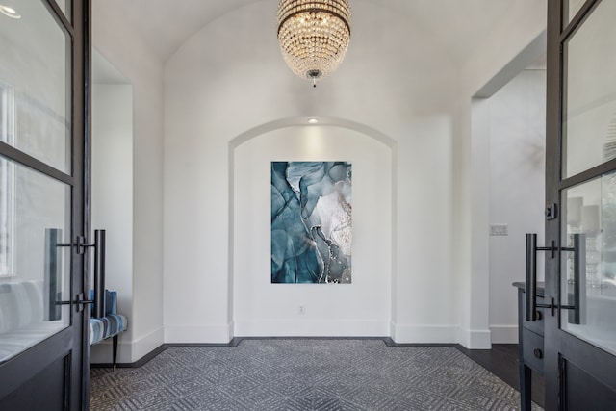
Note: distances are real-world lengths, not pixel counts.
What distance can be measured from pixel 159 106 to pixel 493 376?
13.4 feet

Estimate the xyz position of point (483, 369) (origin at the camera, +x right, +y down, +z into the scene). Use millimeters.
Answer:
(1563, 1456, 3076)

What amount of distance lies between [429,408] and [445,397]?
0.23 metres

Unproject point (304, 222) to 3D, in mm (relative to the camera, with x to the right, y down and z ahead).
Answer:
(-39, 202, 4031)

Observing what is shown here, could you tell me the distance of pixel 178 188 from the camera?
3.74 meters

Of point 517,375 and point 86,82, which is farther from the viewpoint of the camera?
point 517,375

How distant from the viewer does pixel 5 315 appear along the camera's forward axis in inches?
43.5

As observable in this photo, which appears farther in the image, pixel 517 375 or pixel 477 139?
pixel 477 139

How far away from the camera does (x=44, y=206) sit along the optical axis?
52.0 inches

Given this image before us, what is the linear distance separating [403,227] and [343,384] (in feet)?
5.69

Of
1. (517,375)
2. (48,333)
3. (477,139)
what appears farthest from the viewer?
(477,139)

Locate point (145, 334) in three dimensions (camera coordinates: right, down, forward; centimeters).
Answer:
(-157, 125, 336)

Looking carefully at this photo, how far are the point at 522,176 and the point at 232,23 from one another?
3.64 metres

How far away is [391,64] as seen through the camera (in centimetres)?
379

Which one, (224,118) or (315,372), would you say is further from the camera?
(224,118)

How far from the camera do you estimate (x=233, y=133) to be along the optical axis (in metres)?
3.76

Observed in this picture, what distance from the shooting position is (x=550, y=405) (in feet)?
4.83

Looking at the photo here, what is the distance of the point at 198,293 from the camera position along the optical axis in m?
3.71

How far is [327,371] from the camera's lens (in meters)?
3.01

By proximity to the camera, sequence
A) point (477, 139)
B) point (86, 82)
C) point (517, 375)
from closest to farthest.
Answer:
point (86, 82)
point (517, 375)
point (477, 139)

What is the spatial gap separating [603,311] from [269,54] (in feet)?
11.7

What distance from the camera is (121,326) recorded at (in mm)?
2975

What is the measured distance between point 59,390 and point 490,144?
4174mm
